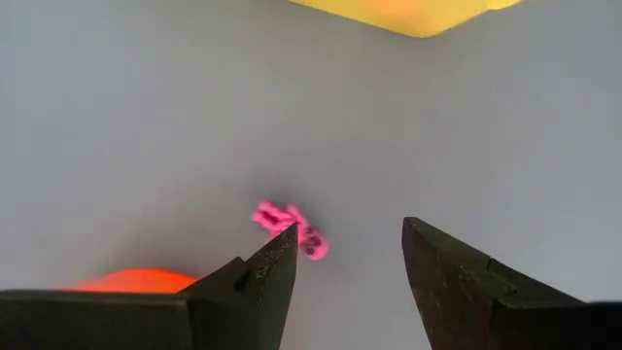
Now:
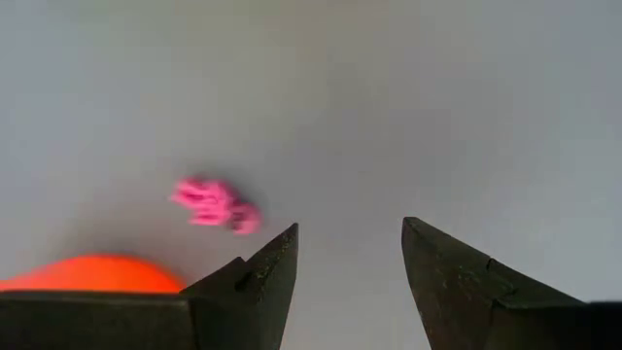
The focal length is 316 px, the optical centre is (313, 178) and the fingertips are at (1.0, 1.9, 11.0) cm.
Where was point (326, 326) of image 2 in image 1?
out of view
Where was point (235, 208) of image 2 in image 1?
[311, 234]
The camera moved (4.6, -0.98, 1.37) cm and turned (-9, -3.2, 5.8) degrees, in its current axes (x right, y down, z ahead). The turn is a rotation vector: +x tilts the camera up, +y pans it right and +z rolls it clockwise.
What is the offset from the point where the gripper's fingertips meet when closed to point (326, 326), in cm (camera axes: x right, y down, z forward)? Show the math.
Same point in image 1: out of view, so can't triangulate
Estimated depth ≈ 15.4 cm
Right of the camera = (x - centre x) * depth / focal length = (326 - 313) * 15.4 / 316 = 0.6 cm
Down from the camera = (y - centre y) * depth / focal length = (326 - 178) * 15.4 / 316 = 7.2 cm
From the fingertips = (right, down, depth) - fingertips = (0.6, 7.2, 15.4) - (1.0, 1.9, 11.0) = (-0.4, 5.3, 4.4) cm
Between the fingers? no
